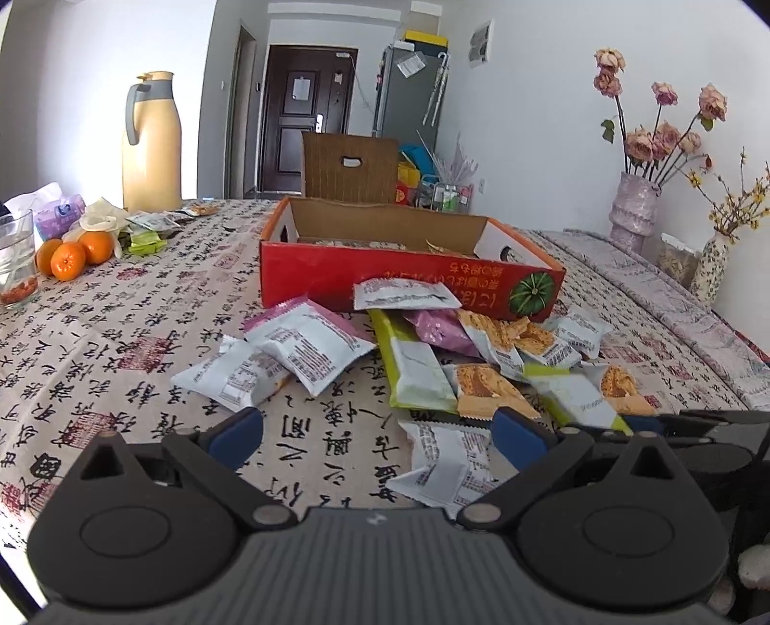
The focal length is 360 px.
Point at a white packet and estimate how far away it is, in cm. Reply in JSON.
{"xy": [386, 293], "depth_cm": 30.3}
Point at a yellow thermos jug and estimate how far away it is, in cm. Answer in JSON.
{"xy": [153, 127], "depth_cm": 52.3}
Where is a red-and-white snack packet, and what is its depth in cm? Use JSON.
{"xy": [303, 335], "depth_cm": 25.4}
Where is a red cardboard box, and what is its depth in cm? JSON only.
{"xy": [308, 256], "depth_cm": 31.6}
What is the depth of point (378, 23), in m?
3.448
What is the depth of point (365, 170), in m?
1.290
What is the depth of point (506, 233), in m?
0.496
